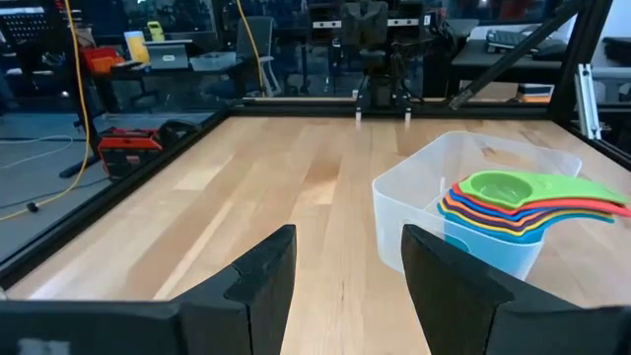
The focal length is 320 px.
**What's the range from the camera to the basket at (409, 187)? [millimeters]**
The basket at (409, 187) sits about 357 mm away.

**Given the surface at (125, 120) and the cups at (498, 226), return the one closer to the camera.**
The cups at (498, 226) is closer.

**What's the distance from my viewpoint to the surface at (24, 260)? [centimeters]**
Somewhere near 31.9 cm.

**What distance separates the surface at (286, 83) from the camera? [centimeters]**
The depth is 353.0 cm.

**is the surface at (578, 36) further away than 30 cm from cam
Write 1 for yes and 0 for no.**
1

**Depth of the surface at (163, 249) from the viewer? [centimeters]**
Its depth is about 34.6 cm.

